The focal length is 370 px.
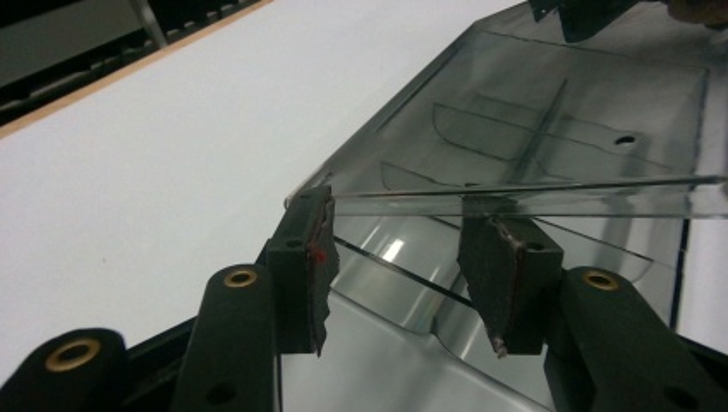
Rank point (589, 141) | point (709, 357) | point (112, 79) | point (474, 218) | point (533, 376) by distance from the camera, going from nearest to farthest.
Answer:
point (709, 357), point (474, 218), point (533, 376), point (589, 141), point (112, 79)

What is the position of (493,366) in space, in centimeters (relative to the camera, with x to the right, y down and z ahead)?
(4.9, 6.1, 14.0)

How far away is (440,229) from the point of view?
0.186 meters

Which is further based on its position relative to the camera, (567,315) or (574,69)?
(574,69)

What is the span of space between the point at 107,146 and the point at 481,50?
0.269 metres

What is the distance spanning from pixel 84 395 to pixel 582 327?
0.075 metres

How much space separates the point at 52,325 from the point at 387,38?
1.055ft

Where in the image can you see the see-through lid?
[534, 103]

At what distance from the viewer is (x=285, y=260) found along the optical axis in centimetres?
7.5

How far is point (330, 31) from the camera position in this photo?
1.217ft

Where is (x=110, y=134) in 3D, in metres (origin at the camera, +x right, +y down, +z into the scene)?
(-0.191, -0.054, 0.279)

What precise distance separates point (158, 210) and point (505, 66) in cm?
23.0

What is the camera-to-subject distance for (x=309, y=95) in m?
0.291

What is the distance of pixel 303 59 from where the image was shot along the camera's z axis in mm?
336

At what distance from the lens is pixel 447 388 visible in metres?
0.138

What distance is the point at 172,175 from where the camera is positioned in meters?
0.239

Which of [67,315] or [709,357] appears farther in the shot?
[67,315]

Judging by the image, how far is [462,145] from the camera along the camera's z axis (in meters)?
0.226
